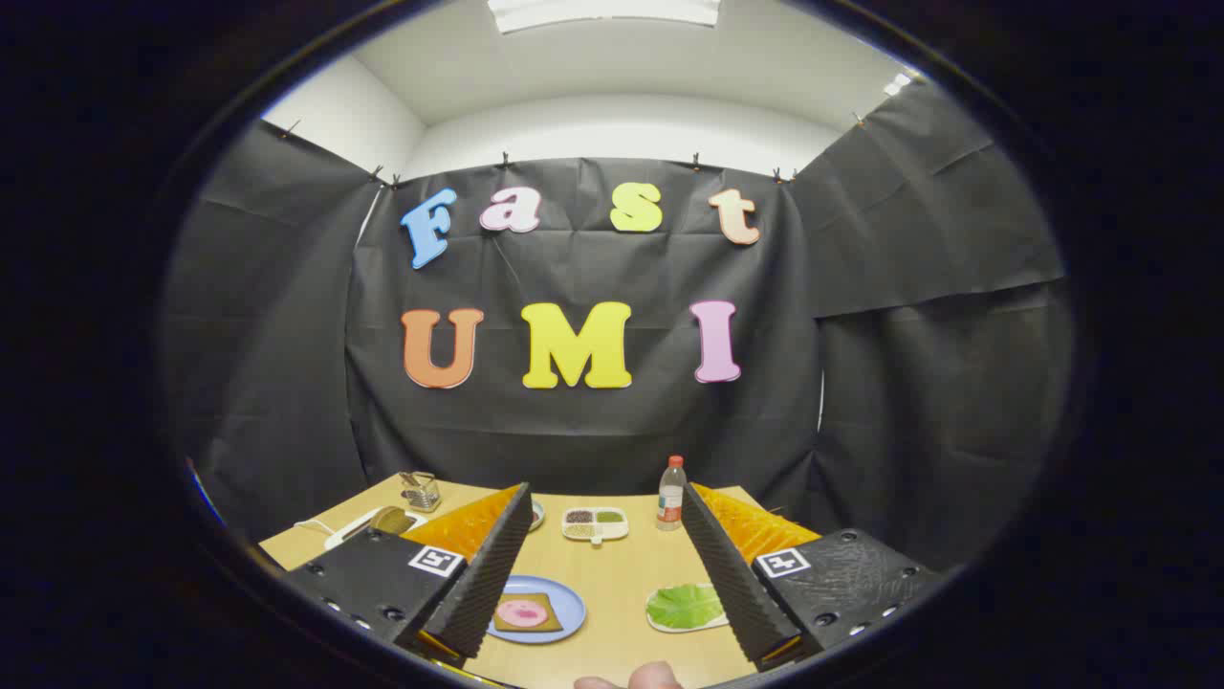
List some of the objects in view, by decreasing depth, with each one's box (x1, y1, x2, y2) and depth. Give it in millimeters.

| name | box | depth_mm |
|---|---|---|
| orange foam letter | [709, 189, 760, 245] | 1029 |
| yellow foam letter | [610, 183, 663, 233] | 1011 |
| purple foam letter | [690, 300, 741, 383] | 999 |
| yellow foam letter | [521, 301, 632, 389] | 988 |
| blue foam letter | [400, 188, 457, 269] | 940 |
| orange foam letter | [402, 308, 484, 389] | 930 |
| plastic bottle | [657, 456, 687, 531] | 618 |
| white plate | [560, 506, 629, 545] | 601 |
| wire mesh holder | [399, 472, 441, 512] | 584 |

